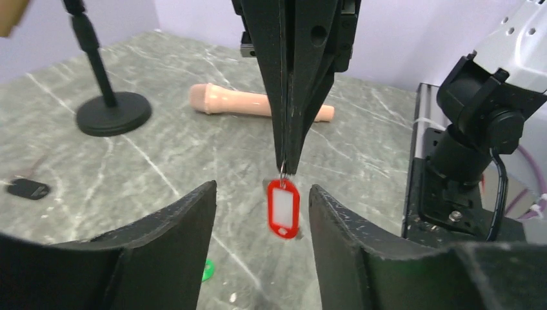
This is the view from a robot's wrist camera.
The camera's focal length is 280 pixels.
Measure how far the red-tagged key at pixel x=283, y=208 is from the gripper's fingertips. The gap is 3.4 cm.
